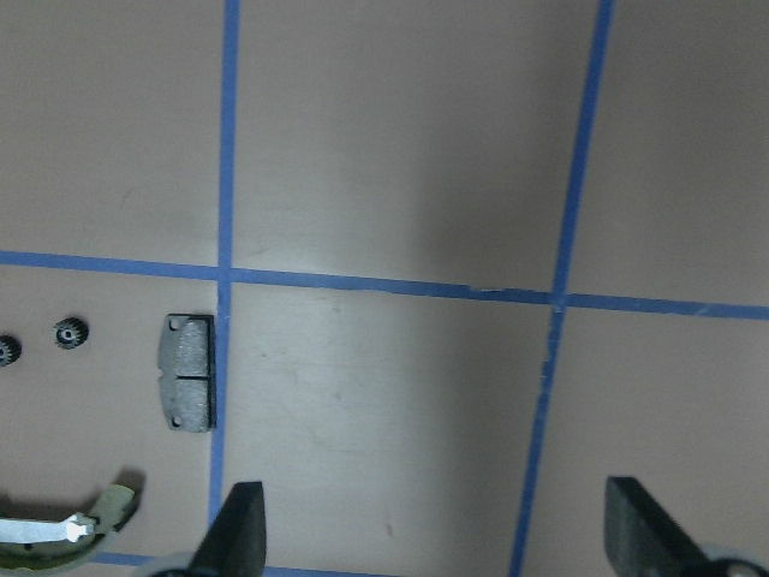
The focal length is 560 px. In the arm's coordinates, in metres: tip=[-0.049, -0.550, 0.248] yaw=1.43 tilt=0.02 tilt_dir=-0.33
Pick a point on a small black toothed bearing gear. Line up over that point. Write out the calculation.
Small black toothed bearing gear: pixel (70, 331)
Going straight down, the gripper lands at: (408, 324)
Offset right in the picture ≈ -0.243 m
Offset up in the picture ≈ 0.000 m
Picture right, in the arm's axes = (cos(yaw), sin(yaw)) = (cos(1.43), sin(1.43)) = (0.140, 0.990)
Picture up, in the arm's axes = (-sin(yaw), cos(yaw)) = (-0.990, 0.140)
Move = offset right × picture right + offset up × picture up = -0.243 × (0.140, 0.990) + 0.000 × (-0.990, 0.140) = (-0.034, -0.241) m
New position = tip + move = (-0.049, -0.550) + (-0.034, -0.241) = (-0.083, -0.791) m
Length of the move = √((-0.034)² + (-0.241)²) = 0.243 m
Lined up before the move (within 0.02 m)? 0.243 ≥ 0.02, so no
